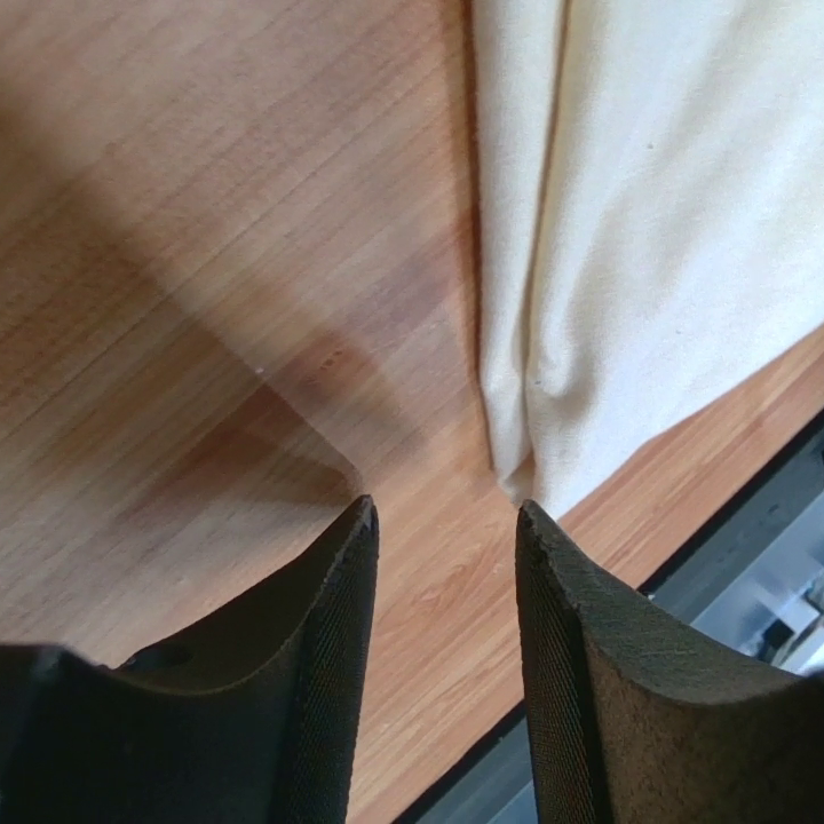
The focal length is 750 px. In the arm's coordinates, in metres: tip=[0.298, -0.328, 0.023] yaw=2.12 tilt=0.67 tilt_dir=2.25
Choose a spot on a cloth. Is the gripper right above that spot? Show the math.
Cloth: at (730, 141)
Where the gripper would land: (403, 471)
Error right in the picture ~ 0.070 m
Error up in the picture ~ 0.058 m
Picture right, in the arm's axes = (cos(yaw), sin(yaw)) = (cos(2.12), sin(2.12)) = (-0.522, 0.853)
Picture up, in the arm's axes = (-sin(yaw), cos(yaw)) = (-0.853, -0.522)
Move = error right * picture right + error up * picture up = 0.070 * (-0.522, 0.853) + 0.058 * (-0.853, -0.522) = (-0.086, 0.029) m
Target = tip + move = (0.298, -0.328) + (-0.086, 0.029) = (0.212, -0.299) m
Length of the move = sqrt((-0.086)**2 + 0.029**2) = 0.091 m
Lined up (within 0.02 m)? 0.091 >= 0.02, so no
